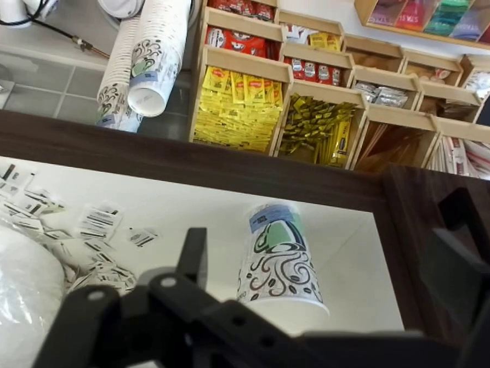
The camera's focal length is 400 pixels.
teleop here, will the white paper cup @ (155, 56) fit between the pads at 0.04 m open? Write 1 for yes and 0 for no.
0
